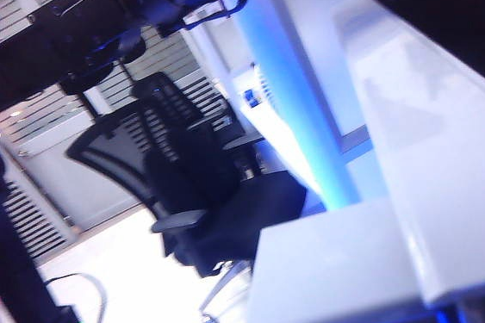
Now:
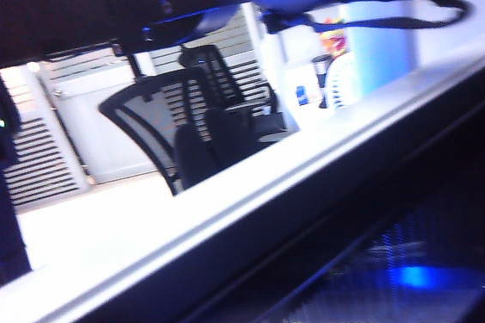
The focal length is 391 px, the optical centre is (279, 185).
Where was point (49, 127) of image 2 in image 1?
[23, 189]
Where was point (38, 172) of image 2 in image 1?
[23, 234]
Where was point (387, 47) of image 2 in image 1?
[275, 42]
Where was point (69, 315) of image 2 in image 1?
moved
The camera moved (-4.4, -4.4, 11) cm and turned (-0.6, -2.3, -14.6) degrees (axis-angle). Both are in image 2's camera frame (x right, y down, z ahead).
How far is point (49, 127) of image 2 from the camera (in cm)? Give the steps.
In image 1: (23, 189)
Lens distortion: small
Corrected for the turn = (23, 189) rotated by (0.6, 2.3, 14.6) degrees = (52, 124)
Parallax in x = 52 − 49 = 3 px, too small to triangulate
Depth ≈ 284.5 cm
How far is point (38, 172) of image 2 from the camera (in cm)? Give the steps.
In image 1: (23, 234)
Lens distortion: small
Corrected for the turn = (23, 234) rotated by (0.6, 2.3, 14.6) degrees = (41, 166)
Parallax in y = 166 − 172 = -6 px, too small to triangulate
Depth ≈ 295.5 cm
